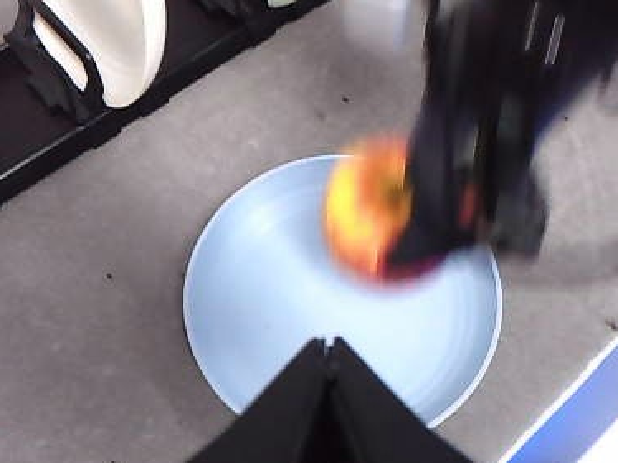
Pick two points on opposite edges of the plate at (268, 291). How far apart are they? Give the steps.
Actual size ≈ 20.0 cm
Opposite edges: (186, 277), (499, 298)
Apparent size = √((499 − 186)² + (298 − 277)²) = 314 px
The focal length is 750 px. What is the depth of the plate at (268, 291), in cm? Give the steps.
Distance from the camera = focal length × actual size / apparent size = 750 × 20.0 / 314 = 47.8 cm
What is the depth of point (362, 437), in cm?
9.3
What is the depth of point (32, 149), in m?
0.533
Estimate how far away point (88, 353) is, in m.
0.476
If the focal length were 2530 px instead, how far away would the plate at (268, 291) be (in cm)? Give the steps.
Distance from the camera = focal length × actual size / apparent size = 2530 × 20.0 / 314 = 161.1 cm
